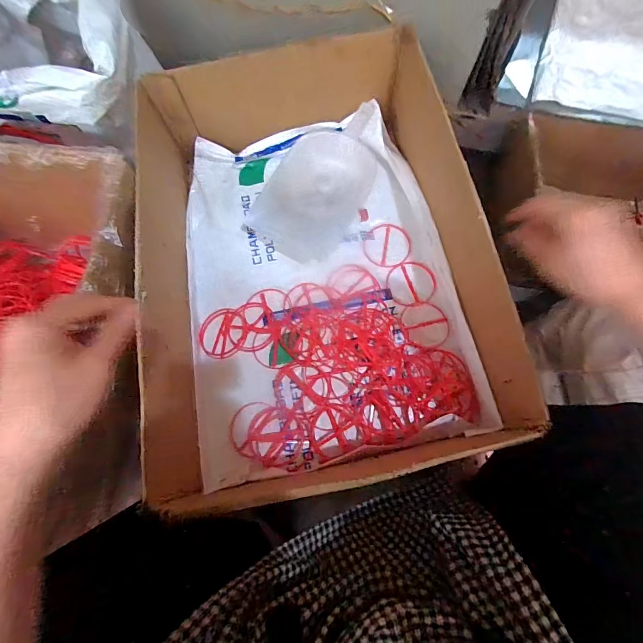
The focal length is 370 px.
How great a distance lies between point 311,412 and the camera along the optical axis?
22.71 inches

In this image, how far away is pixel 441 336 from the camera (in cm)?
58.7

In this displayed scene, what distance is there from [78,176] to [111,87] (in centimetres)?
12.7

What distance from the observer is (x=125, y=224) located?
45.4 cm

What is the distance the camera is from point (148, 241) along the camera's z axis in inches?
18.92

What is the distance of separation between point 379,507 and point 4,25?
2.717ft

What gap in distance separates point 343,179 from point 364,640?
24.29 inches

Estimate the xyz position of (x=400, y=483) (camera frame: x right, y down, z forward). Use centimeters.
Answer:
(11.6, 23.9, 54.0)

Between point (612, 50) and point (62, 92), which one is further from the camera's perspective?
point (612, 50)

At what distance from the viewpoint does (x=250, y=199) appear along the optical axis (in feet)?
2.100

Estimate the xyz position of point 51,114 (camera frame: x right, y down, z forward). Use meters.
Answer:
(-0.336, -0.258, 0.457)

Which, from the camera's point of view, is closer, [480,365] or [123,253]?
[123,253]

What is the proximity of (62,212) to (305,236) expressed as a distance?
1.157 ft

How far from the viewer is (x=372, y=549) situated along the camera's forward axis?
463 millimetres

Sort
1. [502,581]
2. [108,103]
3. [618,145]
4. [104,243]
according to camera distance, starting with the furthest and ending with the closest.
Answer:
[618,145]
[108,103]
[104,243]
[502,581]

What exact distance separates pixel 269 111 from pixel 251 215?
17.5cm

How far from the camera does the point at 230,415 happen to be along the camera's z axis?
0.561 metres

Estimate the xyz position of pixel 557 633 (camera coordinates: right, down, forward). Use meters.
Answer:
(0.200, 0.264, 0.310)

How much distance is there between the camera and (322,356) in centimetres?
59.0

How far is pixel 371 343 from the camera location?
1.941 feet

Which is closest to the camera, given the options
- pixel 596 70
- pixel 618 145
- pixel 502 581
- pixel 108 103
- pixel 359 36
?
pixel 502 581

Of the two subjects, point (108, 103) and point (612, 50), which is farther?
point (612, 50)

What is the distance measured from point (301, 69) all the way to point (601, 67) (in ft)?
1.646
